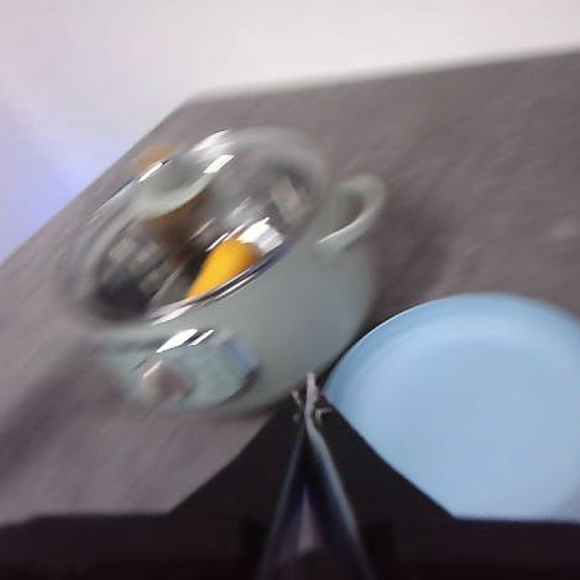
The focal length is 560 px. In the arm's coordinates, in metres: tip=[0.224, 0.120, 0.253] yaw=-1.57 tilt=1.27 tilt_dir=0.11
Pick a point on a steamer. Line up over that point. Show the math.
Steamer: pixel (274, 314)
Spot straight below the gripper: below the picture
Offset right in the picture ~ -0.069 m
Offset up in the picture ~ 0.204 m
Picture right, in the arm's axes = (cos(yaw), sin(yaw)) = (cos(-1.57), sin(-1.57)) = (0.001, -1.000)
Picture up, in the arm's axes = (-sin(yaw), cos(yaw)) = (1.000, 0.001)
Move = offset right * picture right + offset up * picture up = -0.069 * (0.001, -1.000) + 0.204 * (1.000, 0.001) = (0.204, 0.069) m
Target = tip + move = (0.224, 0.120) + (0.204, 0.069) = (0.428, 0.189) m
Distance to move = sqrt(0.204**2 + 0.069**2) = 0.215 m
Lined up before moving (within 0.02 m)? 0.215 >= 0.02, so no
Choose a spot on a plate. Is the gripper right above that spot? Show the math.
Plate: pixel (498, 405)
Spot straight below the gripper: below the picture
Offset right in the picture ~ 0.062 m
Offset up in the picture ~ 0.161 m
Picture right, in the arm's axes = (cos(yaw), sin(yaw)) = (cos(-1.57), sin(-1.57)) = (0.001, -1.000)
Picture up, in the arm's axes = (-sin(yaw), cos(yaw)) = (1.000, 0.001)
Move = offset right * picture right + offset up * picture up = 0.062 * (0.001, -1.000) + 0.161 * (1.000, 0.001) = (0.161, -0.062) m
Target = tip + move = (0.224, 0.120) + (0.161, -0.062) = (0.385, 0.058) m
Distance to move = sqrt(0.161**2 + (-0.062)**2) = 0.173 m
Lined up (within 0.02 m)? 0.173 >= 0.02, so no
